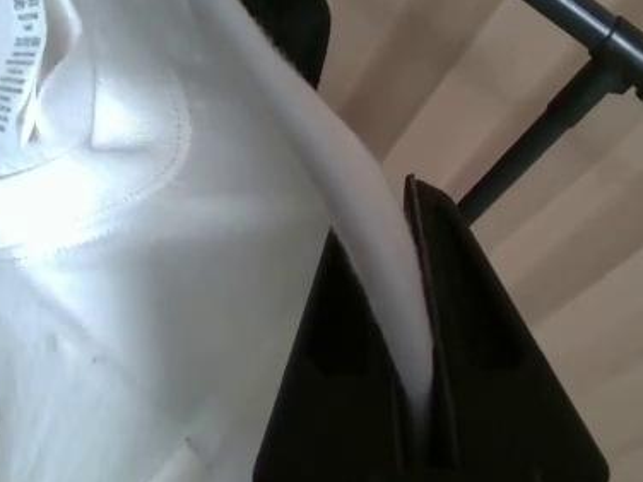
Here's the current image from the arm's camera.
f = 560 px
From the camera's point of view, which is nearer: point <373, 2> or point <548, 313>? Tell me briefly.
Comparing how far point <373, 2> and point <548, 313> are from the camera, the nearer is point <373, 2>.
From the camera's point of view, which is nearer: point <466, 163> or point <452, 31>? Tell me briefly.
Comparing how far point <466, 163> and point <452, 31> are from the camera, the nearer is point <452, 31>.
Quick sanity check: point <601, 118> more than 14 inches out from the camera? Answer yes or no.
Yes.
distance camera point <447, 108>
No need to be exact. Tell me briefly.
Measured from the camera, point <447, 108> is 29 inches away.
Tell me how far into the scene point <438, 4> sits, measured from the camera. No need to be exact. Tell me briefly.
The camera is separated from point <438, 4> by 26 inches.
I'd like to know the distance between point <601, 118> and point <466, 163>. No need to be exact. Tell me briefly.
In the real scene, point <601, 118> and point <466, 163> are separated by 8 inches, point to point.
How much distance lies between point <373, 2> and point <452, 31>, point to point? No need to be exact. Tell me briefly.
Going straight from point <373, 2> to point <452, 31> covers 4 inches.
